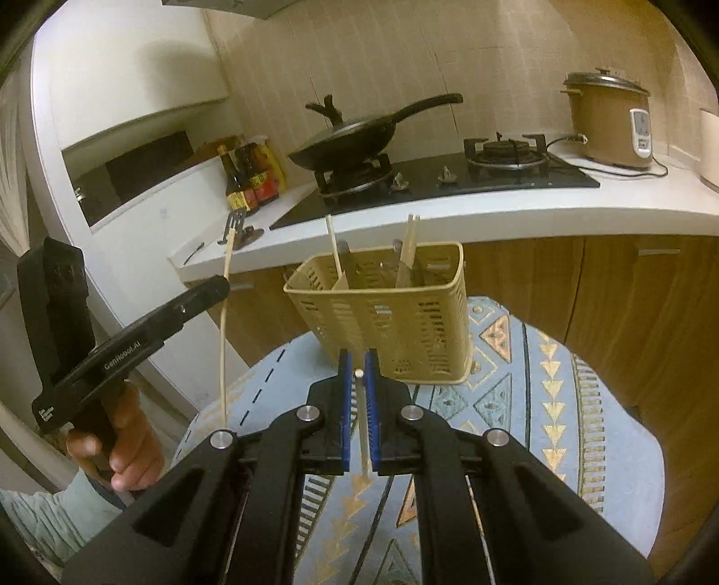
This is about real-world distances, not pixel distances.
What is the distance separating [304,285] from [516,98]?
0.91 meters

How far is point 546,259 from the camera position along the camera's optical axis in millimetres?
395

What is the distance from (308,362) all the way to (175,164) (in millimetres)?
1169

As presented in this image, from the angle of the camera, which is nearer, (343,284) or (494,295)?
(343,284)

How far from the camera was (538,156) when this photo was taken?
1.646 feet

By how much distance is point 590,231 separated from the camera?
31.9 cm

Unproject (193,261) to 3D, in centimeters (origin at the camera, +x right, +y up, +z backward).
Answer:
(-46.0, 8.7, -67.2)

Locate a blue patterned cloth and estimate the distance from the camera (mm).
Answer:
(516, 405), 241 mm

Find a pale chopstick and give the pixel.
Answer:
(361,427)

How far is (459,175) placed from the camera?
20.94 inches

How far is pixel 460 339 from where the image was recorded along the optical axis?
25.5cm

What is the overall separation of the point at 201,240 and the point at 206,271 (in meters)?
0.19

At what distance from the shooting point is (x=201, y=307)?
0.539ft

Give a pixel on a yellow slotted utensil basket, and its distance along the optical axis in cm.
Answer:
(382,324), 26.6 cm

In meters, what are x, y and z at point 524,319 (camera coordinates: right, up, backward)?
(0.336, -0.053, -0.485)

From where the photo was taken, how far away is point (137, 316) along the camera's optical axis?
0.57 metres

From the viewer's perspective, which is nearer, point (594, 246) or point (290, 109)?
point (594, 246)

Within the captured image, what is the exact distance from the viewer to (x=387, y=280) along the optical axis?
1.038ft

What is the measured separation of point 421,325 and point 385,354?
71 millimetres

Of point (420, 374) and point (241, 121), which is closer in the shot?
point (420, 374)
